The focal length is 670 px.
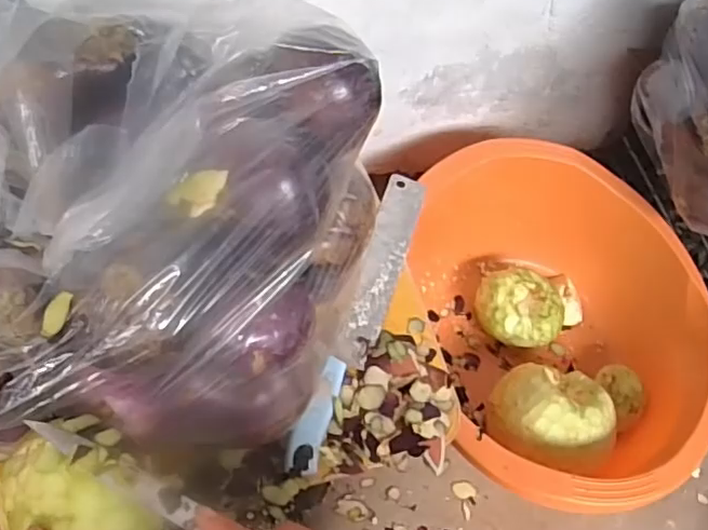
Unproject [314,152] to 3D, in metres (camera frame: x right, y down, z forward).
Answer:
(-0.022, -0.072, 0.420)

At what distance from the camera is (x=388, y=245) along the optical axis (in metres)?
0.685

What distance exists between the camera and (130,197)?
0.379m

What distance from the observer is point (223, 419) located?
49.5cm

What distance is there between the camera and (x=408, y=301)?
656mm

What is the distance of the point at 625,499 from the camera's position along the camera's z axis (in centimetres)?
70.5

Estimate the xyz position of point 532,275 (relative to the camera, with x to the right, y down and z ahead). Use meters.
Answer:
(0.263, 0.005, 0.961)

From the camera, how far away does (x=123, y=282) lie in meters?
0.358

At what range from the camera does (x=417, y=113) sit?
0.982 metres

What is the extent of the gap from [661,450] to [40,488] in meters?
0.757

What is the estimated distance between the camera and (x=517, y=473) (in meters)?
0.685

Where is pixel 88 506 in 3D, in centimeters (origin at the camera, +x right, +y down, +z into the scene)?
(-14.1, 12.8, 31.8)

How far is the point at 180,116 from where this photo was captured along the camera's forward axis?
0.397 meters
